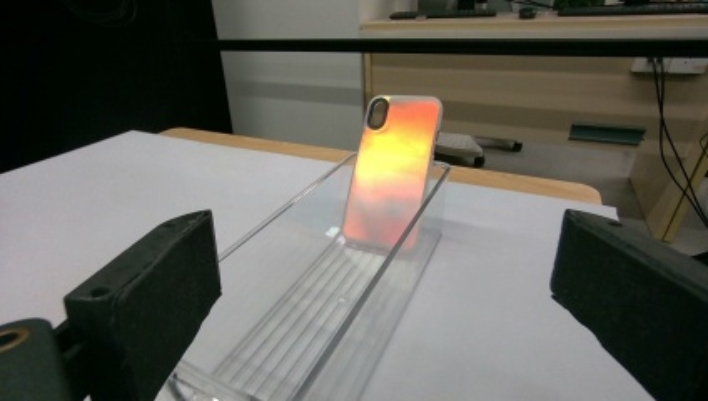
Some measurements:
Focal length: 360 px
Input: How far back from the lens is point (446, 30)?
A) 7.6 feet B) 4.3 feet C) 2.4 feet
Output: B
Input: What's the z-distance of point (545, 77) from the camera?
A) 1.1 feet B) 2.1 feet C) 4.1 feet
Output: C
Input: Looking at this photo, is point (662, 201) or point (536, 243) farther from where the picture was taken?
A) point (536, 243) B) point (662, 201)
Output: B
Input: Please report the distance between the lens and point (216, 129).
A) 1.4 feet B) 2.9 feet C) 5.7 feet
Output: C
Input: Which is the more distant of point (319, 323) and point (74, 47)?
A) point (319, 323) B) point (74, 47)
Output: B
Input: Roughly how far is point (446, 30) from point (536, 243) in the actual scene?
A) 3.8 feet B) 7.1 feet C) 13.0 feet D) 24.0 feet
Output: A
